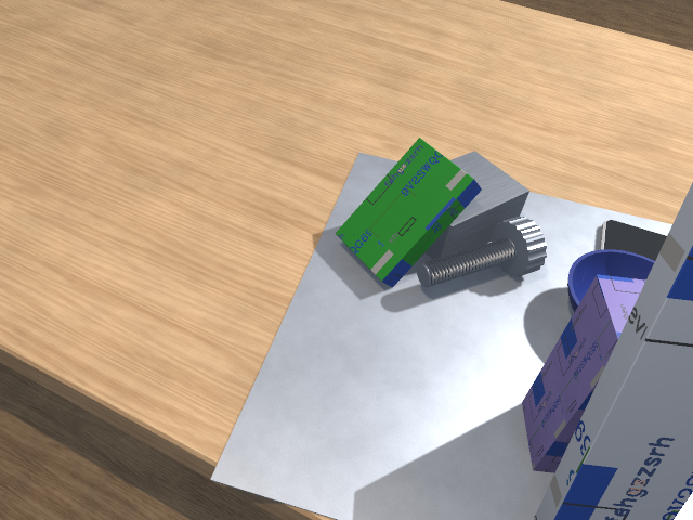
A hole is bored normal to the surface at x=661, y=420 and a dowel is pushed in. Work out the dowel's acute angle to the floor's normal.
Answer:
77 deg.
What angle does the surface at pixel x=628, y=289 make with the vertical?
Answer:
90 deg.
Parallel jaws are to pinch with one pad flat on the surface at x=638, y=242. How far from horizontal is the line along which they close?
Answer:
90 deg.
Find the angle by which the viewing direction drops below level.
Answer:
45 deg.
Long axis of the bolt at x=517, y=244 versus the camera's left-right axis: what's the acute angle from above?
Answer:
26 deg.
